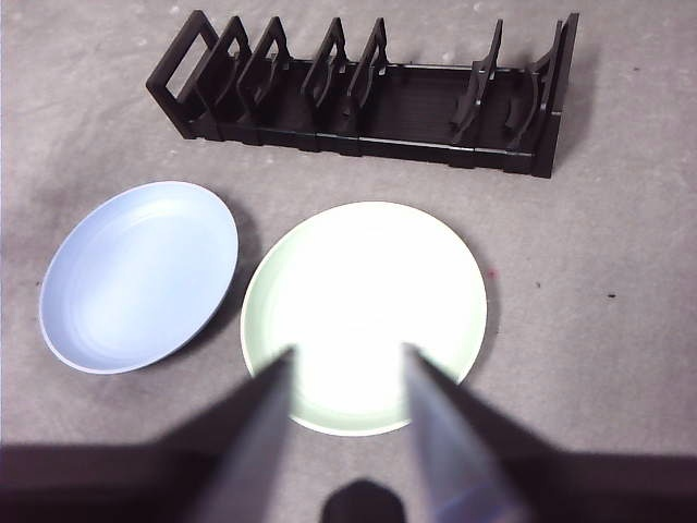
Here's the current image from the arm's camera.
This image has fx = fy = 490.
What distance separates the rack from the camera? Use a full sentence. From where the picture was taken, the rack is about 0.476 m away.
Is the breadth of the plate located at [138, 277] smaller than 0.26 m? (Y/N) Y
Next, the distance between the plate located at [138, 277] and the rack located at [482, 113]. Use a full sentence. The distance from the plate located at [138, 277] to the rack located at [482, 113] is 0.371 m.
